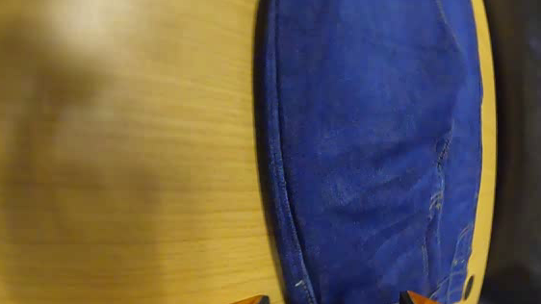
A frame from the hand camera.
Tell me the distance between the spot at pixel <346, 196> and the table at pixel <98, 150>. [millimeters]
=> 121 mm
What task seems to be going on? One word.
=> Folding
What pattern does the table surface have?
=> Light wood grain
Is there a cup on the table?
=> No, there is no cup on the table.
